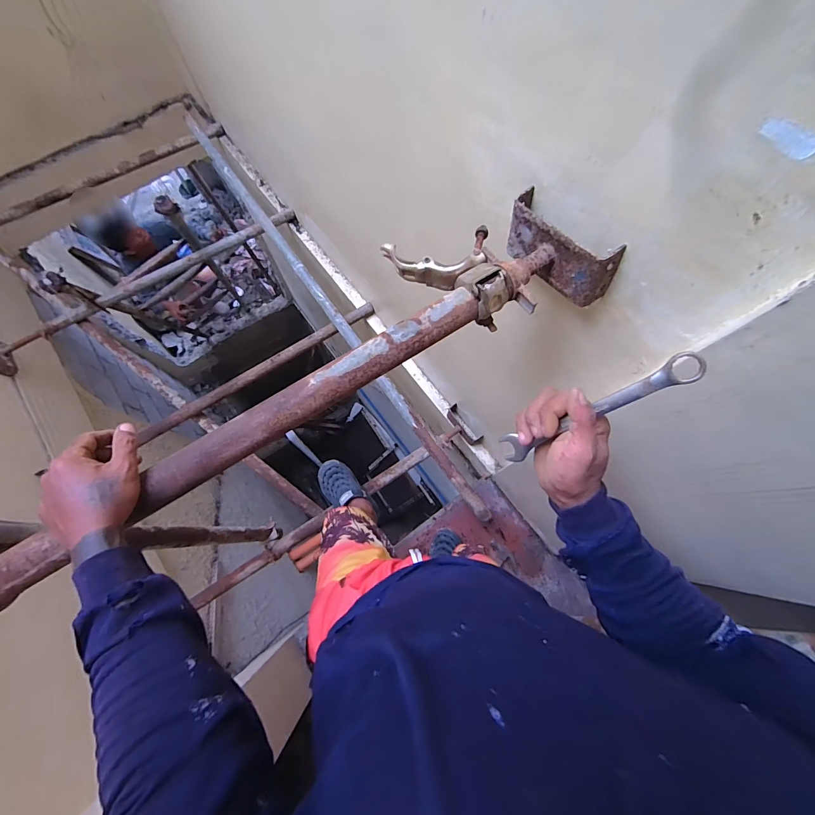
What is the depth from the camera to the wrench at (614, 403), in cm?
36.9
